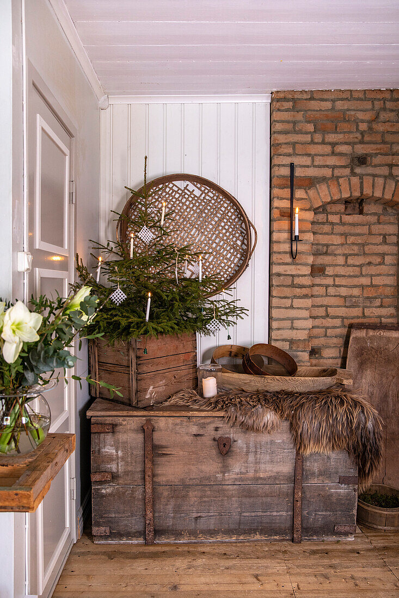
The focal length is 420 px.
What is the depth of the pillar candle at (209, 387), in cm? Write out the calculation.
Endpoints: (209, 376), (209, 397)
Physical span ≈ 11.1 cm
Span in the image = 397 - 376 = 21 px
Distance from the camera = focal length · physical span / span in the image = 420 · 11.1 / 21 = 222.0 cm
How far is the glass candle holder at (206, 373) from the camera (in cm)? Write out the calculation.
Endpoints: (202, 364), (202, 397)
Physical span ≈ 17.9 cm
Span in the image = 397 - 364 = 33 px
Distance from the camera = focal length · physical span / span in the image = 420 · 17.9 / 33 = 227.8 cm
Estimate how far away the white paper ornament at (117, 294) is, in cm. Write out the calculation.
Endpoints: (111, 300), (122, 291)
Physical span ≈ 7.3 cm
Span in the image = √((122 - 111)² + (300 - 291)²) = 14 px
Distance from the camera = focal length · physical span / span in the image = 420 · 7.3 / 14 = 219.0 cm
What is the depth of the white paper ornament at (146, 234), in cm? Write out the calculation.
Endpoints: (140, 229), (152, 239)
Physical span ≈ 8.3 cm
Span in the image = √((152 - 140)² + (239 - 229)²) = 16 px
Distance from the camera = focal length · physical span / span in the image = 420 · 8.3 / 16 = 217.9 cm
